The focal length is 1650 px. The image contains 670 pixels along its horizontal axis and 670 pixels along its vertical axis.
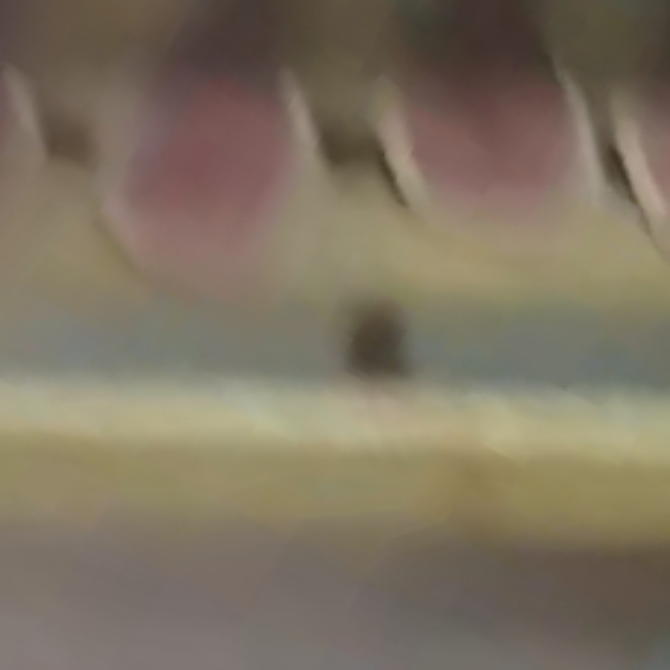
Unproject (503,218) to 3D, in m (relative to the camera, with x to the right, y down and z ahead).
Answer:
(0.057, -0.039, 0.563)

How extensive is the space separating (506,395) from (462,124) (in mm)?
131

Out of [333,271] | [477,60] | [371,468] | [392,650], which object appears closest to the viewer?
[371,468]

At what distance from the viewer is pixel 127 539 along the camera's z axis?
86.4cm

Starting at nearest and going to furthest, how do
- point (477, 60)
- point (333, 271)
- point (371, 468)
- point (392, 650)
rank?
point (371, 468) < point (333, 271) < point (477, 60) < point (392, 650)

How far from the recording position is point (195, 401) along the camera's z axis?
50.7cm

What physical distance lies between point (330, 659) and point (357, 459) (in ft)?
1.15

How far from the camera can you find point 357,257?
55.8cm

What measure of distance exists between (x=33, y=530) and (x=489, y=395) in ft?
1.39

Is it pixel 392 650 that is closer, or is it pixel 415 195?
pixel 415 195

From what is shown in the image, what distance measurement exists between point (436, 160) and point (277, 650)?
34.6cm

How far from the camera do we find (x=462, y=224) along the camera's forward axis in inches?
22.16

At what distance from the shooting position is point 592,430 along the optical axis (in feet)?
1.62

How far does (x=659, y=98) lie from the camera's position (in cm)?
59.1

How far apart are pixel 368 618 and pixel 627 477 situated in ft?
1.17

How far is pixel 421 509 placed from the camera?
1.650 ft

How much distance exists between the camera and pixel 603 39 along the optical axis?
0.61 metres

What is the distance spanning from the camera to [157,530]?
2.840ft

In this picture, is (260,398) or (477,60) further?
(477,60)

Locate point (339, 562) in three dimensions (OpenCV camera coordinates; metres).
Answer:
(0.002, 0.116, 0.843)

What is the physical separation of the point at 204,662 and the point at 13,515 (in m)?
0.12

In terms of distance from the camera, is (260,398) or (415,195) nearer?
(260,398)

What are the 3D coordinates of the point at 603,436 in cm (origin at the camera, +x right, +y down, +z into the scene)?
(8.1, 3.0, 49.3)
